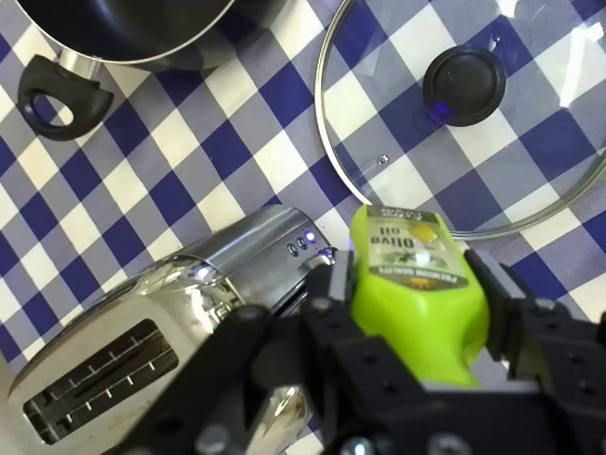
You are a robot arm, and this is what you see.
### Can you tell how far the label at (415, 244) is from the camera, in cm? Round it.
Approx. 16 cm

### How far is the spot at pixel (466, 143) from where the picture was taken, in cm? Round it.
Approx. 38 cm

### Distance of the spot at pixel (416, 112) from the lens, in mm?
Approx. 392 mm

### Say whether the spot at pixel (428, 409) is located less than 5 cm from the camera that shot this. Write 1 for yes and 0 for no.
0

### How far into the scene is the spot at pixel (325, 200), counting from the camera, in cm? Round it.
Approx. 43 cm

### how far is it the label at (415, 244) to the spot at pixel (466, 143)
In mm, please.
Approx. 253 mm

